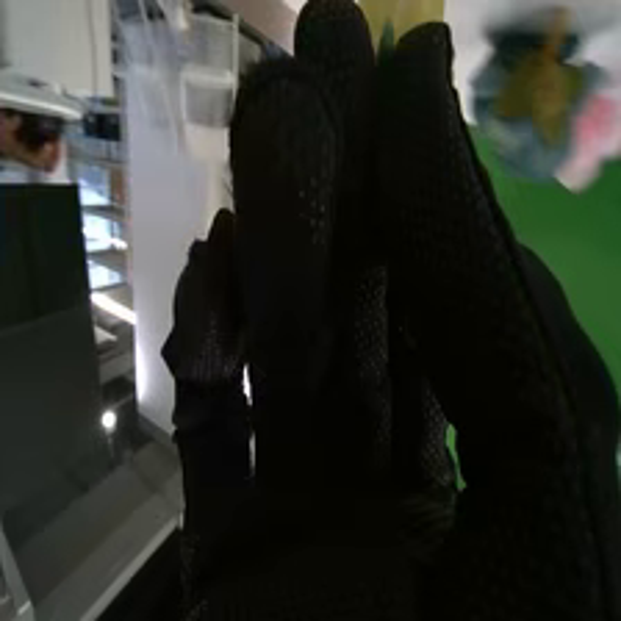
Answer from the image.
[request] Would you say the spot at pixel (198, 29) is behind the spot at pixel (98, 472), depth-wise, from the camera's view? Return JSON.
[reply] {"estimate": false}
[request] Say the depth of the spot at pixel (140, 145). Give it in feet. Return JSON.
[reply] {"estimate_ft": 9.5}
[request] Compute the depth of the spot at pixel (176, 575) in camera coordinates. Give it in feet. Return JSON.
[reply] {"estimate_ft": 9.0}
